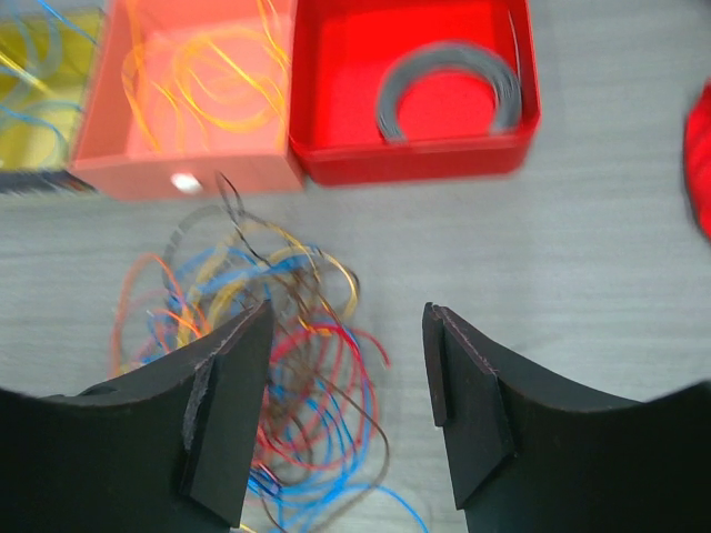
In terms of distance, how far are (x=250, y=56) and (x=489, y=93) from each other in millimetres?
236

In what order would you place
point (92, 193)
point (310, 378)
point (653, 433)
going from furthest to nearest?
1. point (92, 193)
2. point (310, 378)
3. point (653, 433)

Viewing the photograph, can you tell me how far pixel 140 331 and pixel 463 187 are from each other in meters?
0.295

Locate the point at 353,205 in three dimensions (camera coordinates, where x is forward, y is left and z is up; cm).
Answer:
(36.5, 0.3, 5.0)

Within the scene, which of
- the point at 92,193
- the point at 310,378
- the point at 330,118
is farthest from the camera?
the point at 92,193

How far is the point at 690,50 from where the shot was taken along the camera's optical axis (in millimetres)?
353

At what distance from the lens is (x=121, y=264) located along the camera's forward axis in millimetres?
388

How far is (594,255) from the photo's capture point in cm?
32.0

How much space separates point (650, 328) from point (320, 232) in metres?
0.253

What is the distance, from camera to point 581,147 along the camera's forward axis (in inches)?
13.61

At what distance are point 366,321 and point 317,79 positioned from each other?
0.230 m

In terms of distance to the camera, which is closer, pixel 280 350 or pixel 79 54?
pixel 280 350

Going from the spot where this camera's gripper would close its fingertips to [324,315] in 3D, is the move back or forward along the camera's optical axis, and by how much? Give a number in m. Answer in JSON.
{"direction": "forward", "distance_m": 0.192}

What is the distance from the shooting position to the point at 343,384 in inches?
12.73

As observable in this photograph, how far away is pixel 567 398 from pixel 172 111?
452 millimetres

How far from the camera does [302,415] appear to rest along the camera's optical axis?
0.321m

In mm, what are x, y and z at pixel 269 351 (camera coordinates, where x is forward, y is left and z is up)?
(143, 29, -28)

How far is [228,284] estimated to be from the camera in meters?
0.364

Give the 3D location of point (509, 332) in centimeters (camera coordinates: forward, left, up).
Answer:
(31.5, -11.0, -4.8)

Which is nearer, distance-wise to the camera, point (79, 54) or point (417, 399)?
point (417, 399)

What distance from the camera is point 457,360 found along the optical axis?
113mm

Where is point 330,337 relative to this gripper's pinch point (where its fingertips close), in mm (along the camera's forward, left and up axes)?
(186, 18, -37)

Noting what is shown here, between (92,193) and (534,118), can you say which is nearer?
(534,118)

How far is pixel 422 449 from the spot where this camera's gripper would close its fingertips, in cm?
19.5

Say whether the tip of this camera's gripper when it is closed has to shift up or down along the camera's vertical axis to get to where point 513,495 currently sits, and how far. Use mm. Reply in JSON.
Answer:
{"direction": "down", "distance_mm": 21}

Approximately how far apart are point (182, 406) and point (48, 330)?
39.4 centimetres

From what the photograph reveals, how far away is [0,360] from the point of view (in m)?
0.382
